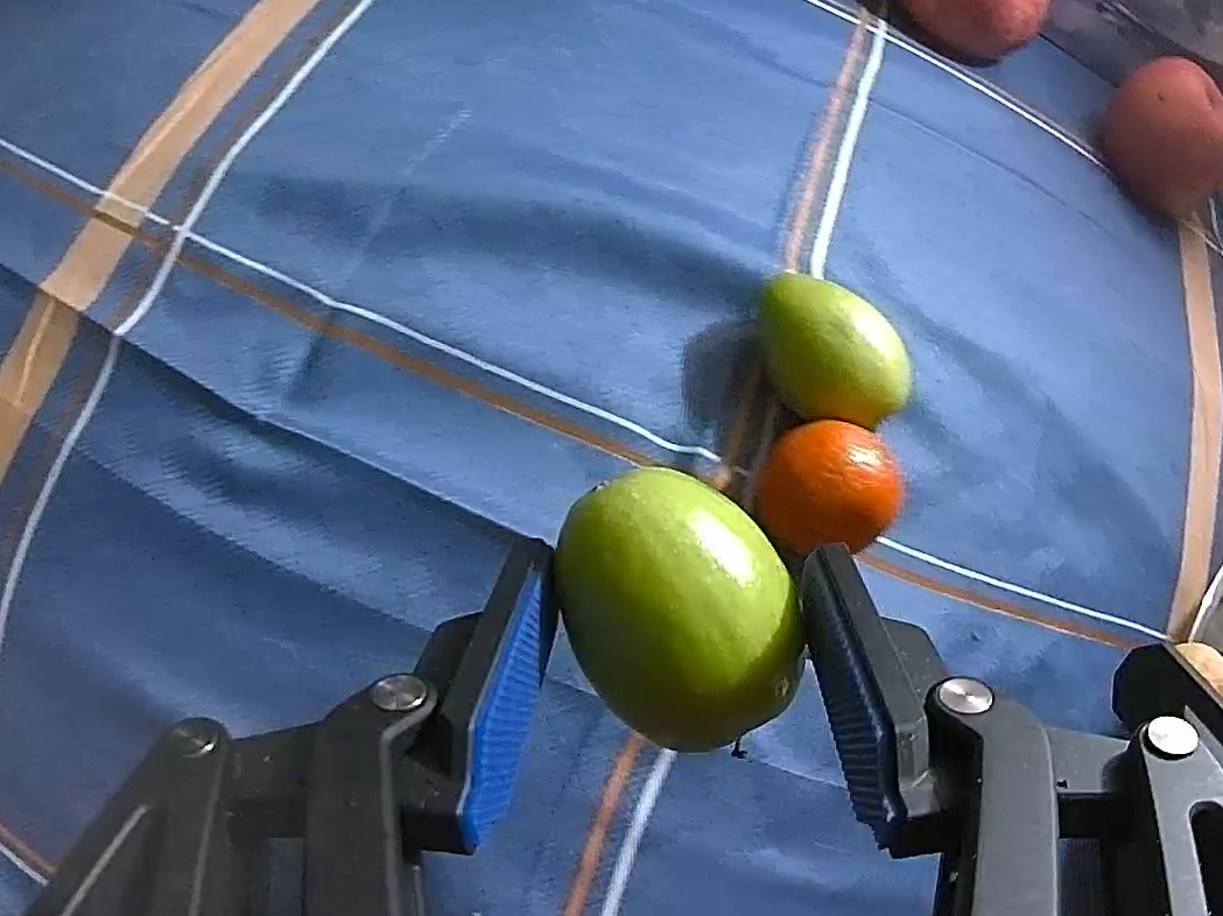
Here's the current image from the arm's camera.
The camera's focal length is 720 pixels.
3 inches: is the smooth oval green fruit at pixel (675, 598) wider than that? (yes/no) No.
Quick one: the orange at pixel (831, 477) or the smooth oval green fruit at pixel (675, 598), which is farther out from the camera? The orange.
